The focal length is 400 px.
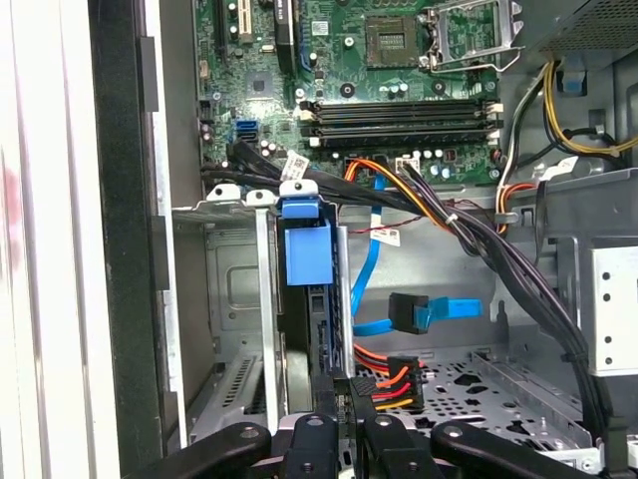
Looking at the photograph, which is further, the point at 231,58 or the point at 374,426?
the point at 231,58

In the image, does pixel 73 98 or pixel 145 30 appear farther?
pixel 73 98

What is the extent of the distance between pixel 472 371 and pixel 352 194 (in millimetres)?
175

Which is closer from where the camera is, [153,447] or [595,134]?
[153,447]

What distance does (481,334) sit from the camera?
1.127 feet

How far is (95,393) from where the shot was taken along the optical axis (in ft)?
1.103

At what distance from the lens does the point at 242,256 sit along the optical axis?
0.332 meters

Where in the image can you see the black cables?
(498, 259)

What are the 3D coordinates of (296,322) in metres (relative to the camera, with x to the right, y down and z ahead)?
(-0.009, 0.037, 0.186)

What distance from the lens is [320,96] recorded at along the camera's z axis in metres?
0.318

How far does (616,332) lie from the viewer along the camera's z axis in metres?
0.184

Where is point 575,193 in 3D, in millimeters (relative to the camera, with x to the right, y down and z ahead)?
(157, -31, 237)

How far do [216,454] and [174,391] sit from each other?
85 millimetres

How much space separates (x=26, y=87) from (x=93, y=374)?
24.9cm

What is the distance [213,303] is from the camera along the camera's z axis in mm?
331

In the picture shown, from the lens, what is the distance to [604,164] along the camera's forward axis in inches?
11.58

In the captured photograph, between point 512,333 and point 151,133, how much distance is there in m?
0.306

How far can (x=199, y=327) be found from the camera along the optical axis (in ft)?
0.937
